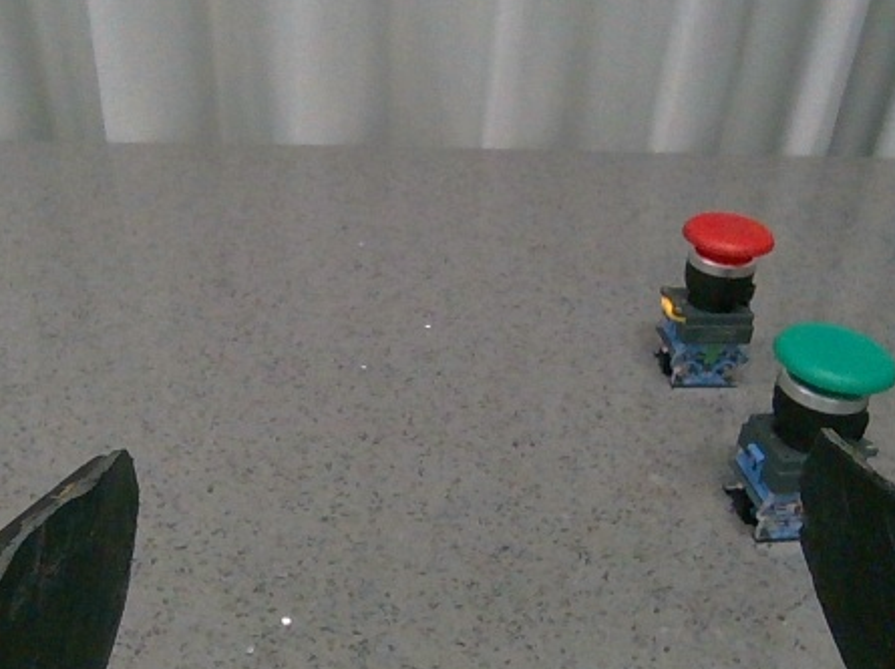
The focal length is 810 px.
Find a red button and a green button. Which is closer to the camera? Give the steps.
Red button: at (725, 238), depth ≈ 34.7 cm
Green button: at (831, 358), depth ≈ 26.7 cm
Depths: 26.7 < 34.7
Closer: green button
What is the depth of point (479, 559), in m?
0.29
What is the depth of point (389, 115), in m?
0.69
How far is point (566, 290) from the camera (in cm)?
46.4
